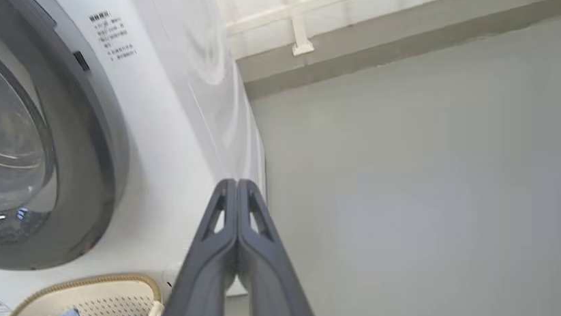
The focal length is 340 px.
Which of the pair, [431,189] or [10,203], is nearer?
[10,203]

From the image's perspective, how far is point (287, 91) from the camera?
1.140 metres

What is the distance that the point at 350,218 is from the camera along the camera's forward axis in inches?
26.65

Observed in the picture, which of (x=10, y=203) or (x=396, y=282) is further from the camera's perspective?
(x=396, y=282)

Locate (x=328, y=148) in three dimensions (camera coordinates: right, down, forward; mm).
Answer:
(116, -24, 855)

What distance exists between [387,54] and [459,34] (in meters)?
0.209

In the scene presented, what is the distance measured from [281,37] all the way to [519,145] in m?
0.778

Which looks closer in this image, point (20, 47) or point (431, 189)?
point (20, 47)

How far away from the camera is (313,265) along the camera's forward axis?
2.014 ft

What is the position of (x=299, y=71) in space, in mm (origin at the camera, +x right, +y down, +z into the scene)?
(62, -277, 1099)

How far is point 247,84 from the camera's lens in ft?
3.636

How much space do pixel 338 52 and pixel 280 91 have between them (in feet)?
0.717

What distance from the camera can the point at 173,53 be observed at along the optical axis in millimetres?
373

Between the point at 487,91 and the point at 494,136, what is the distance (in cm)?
17.9

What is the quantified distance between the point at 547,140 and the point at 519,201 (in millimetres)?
172

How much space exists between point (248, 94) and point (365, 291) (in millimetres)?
743

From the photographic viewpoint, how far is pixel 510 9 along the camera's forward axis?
1.035 m

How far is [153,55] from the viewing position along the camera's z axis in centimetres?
33.3

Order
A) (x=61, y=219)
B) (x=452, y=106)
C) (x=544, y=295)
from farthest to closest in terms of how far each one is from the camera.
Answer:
1. (x=452, y=106)
2. (x=544, y=295)
3. (x=61, y=219)

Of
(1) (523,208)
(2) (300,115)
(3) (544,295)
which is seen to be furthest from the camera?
(2) (300,115)

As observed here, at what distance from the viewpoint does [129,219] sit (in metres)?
0.456

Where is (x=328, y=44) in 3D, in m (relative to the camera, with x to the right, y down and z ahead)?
(0.164, -0.387, 1.170)

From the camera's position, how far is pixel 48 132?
1.077 ft
